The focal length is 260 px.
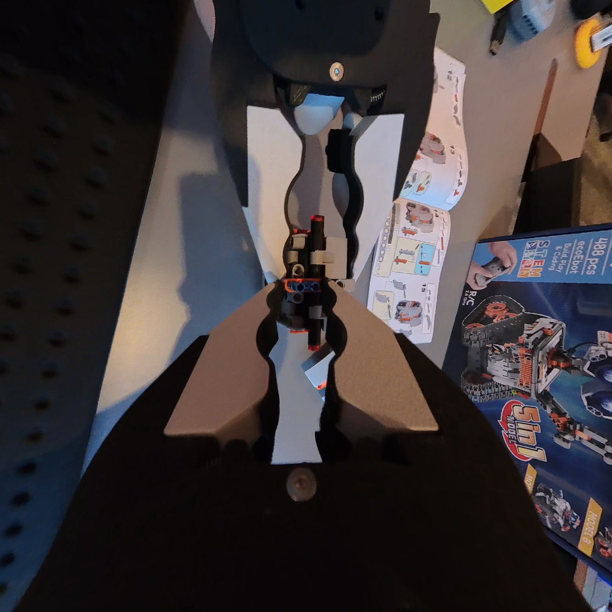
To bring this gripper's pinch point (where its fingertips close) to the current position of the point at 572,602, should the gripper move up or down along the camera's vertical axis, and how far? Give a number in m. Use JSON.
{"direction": "down", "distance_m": 0.059}

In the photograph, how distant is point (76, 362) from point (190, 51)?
248 millimetres

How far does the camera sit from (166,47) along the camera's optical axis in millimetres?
181

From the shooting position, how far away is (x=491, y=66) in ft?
1.178

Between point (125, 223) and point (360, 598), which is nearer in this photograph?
point (360, 598)

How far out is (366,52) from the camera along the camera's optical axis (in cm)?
10.1

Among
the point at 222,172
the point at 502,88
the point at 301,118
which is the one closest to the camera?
the point at 301,118

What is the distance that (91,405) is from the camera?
0.191 m

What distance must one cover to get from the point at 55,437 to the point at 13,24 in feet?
0.821

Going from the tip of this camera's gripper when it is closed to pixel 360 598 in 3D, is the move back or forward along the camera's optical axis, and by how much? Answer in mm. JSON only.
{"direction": "back", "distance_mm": 115}

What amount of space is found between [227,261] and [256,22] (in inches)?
6.42

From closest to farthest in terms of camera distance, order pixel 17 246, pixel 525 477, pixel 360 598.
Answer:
pixel 360 598 < pixel 17 246 < pixel 525 477

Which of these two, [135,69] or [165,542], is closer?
[165,542]

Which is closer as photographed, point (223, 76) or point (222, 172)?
point (223, 76)

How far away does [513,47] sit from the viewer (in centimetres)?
37.5

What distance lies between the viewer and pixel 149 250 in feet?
0.669

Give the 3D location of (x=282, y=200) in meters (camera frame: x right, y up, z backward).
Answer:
(-0.012, 0.053, -0.128)

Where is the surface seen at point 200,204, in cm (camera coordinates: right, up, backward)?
(-8.9, 8.6, -21.6)

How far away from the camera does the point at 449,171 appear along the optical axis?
0.316 m

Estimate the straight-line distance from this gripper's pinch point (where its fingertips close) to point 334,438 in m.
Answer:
0.216

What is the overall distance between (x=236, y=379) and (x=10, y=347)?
0.183m

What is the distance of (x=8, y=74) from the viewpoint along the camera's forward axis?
0.145m

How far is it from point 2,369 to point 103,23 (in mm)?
225

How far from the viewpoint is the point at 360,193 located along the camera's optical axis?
0.448 ft

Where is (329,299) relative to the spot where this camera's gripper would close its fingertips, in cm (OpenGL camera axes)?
(1.2, -1.0, 3.3)

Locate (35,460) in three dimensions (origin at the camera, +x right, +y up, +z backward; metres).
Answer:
(-0.181, -0.104, -0.172)

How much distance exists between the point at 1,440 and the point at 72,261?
121 mm
